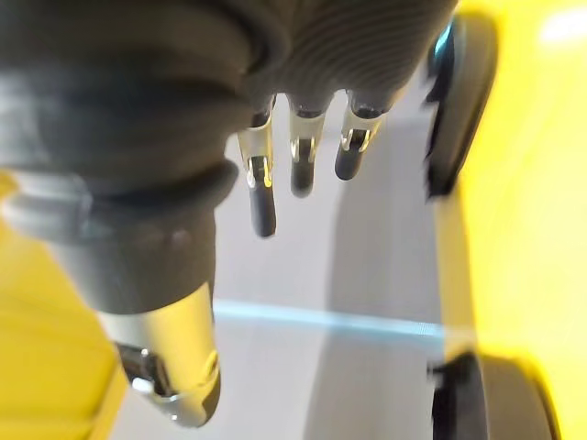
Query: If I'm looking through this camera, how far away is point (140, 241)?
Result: 0.053 m
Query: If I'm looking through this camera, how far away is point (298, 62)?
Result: 0.062 m
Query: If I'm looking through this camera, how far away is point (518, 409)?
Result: 0.135 m
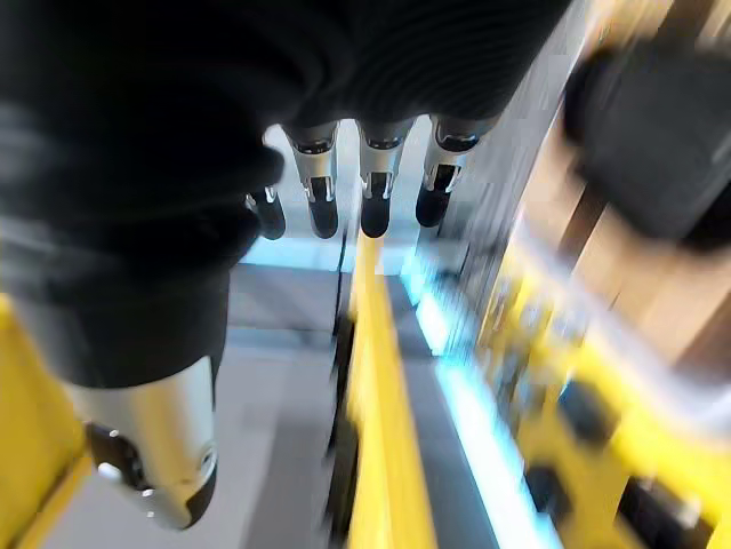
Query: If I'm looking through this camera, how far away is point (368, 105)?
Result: 0.071 m
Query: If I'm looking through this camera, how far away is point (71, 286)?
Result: 0.059 m
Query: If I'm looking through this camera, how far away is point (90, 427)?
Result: 0.083 m
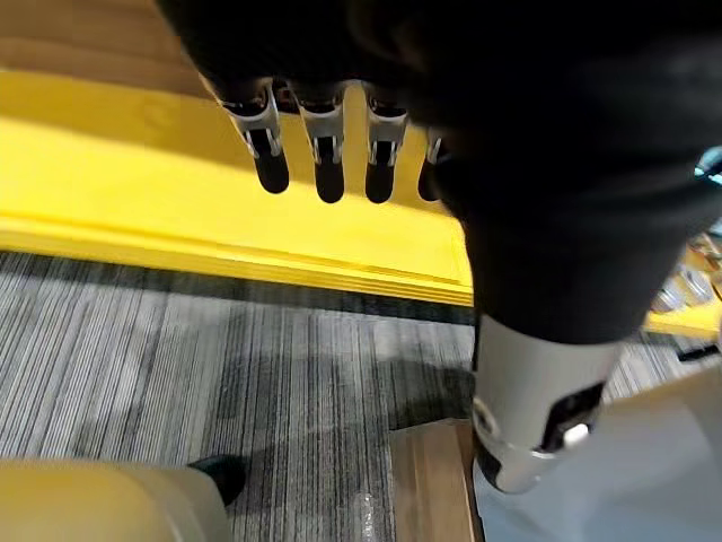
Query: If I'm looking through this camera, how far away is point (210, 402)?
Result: 0.475 m
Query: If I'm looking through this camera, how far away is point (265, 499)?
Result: 0.449 m
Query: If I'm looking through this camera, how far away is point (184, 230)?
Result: 0.377 m
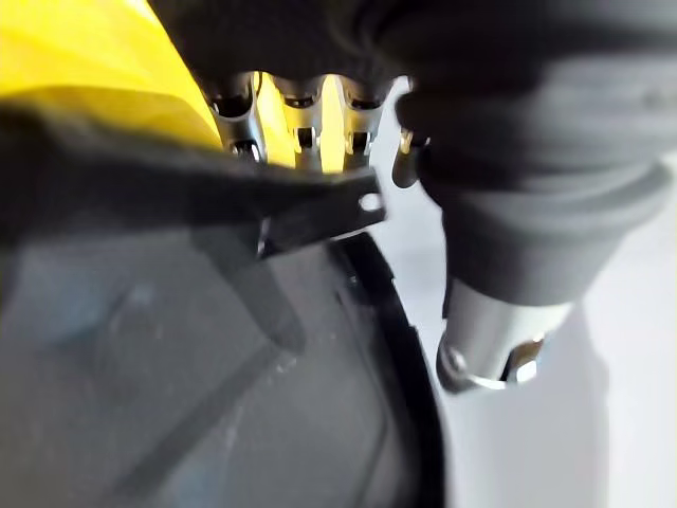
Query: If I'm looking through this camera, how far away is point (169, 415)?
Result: 0.173 m
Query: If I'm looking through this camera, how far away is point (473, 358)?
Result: 0.085 m
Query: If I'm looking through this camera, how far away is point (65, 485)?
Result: 0.141 m
